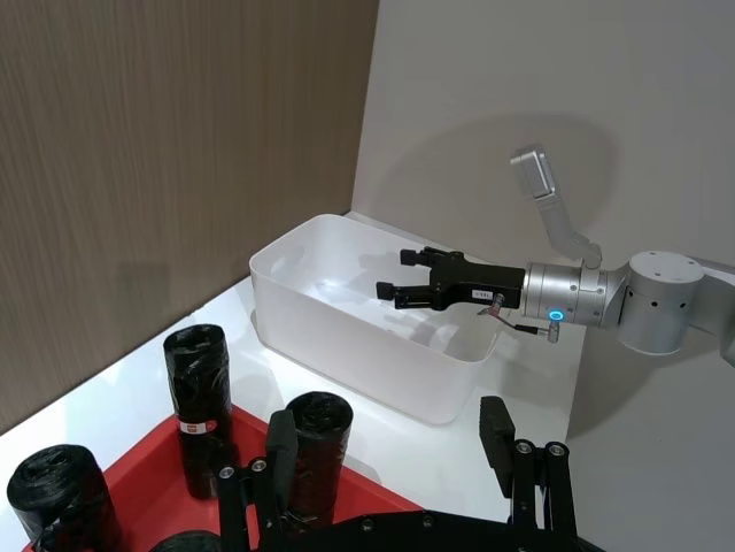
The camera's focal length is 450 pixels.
**The point at (x=315, y=293) or the point at (x=411, y=460): which one is nearer the camera?**
the point at (x=411, y=460)

**Is it more than 21 cm from the camera to the point at (x=97, y=299)?**
yes

**The point at (x=95, y=71) is how far from the point at (x=411, y=460)?**
47.5 cm

